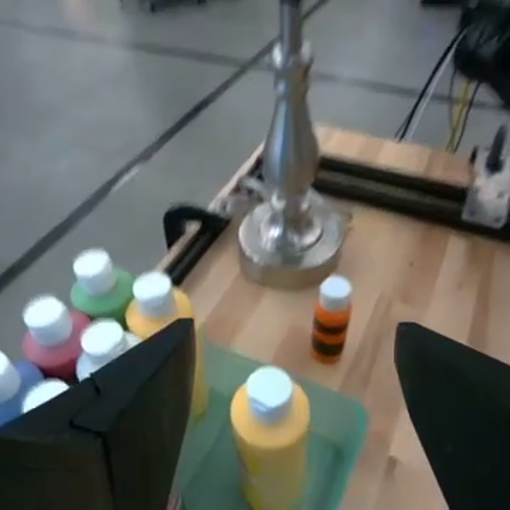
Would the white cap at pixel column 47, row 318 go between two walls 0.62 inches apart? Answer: No.
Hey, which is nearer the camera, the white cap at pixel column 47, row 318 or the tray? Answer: white cap
